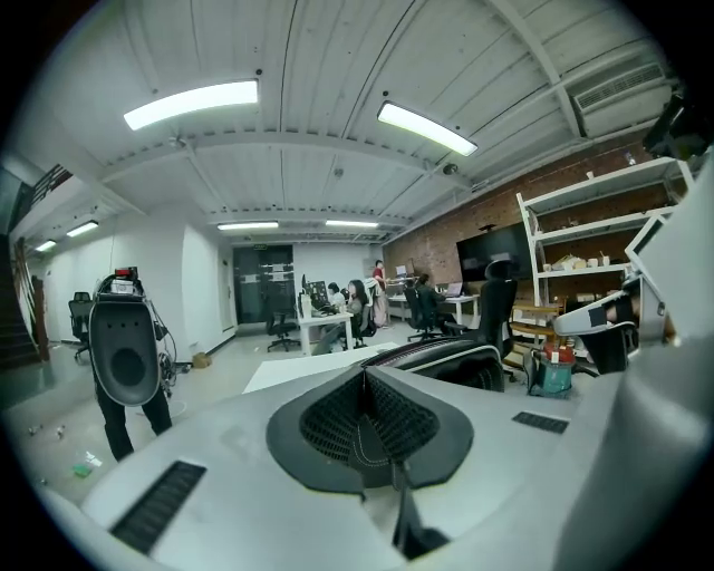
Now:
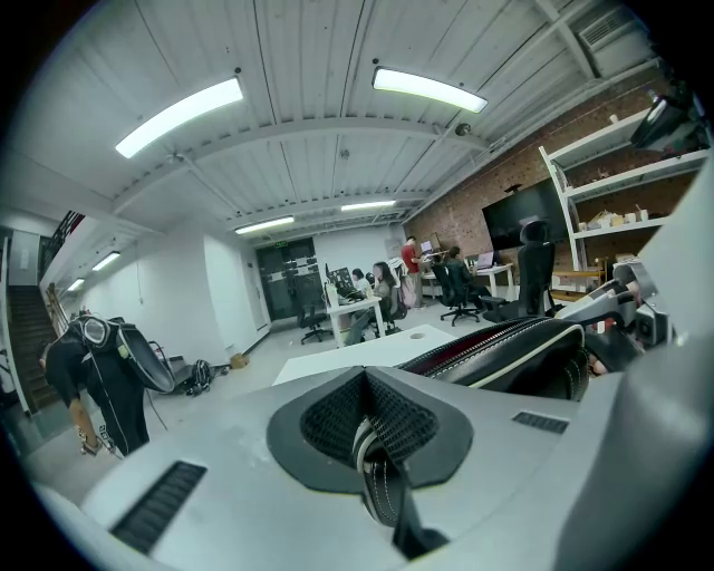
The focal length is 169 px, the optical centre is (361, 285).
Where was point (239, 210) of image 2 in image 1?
[225, 205]
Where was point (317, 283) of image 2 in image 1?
[290, 292]
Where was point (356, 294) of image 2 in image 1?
[329, 308]
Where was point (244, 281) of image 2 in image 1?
[217, 278]
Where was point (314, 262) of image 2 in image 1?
[290, 270]
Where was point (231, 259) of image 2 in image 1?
[208, 253]
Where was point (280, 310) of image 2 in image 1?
[248, 314]
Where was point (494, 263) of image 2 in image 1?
[462, 293]
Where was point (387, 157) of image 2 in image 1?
[377, 182]
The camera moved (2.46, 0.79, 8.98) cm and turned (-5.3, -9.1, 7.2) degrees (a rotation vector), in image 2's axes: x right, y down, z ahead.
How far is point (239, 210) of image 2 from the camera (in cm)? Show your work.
Same point in image 1: (225, 205)
Lens distortion: too large to triangulate
Depth by eye ≈ 277.9 cm
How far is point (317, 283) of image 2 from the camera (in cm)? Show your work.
Same point in image 1: (290, 292)
Lens distortion: small
Without the rotation = (290, 292) rotated by (5.3, 9.1, -7.2) degrees = (320, 283)
Shift in x = 320 - 317 = 3 px, too small to triangulate
Depth by eye ≈ 465.4 cm
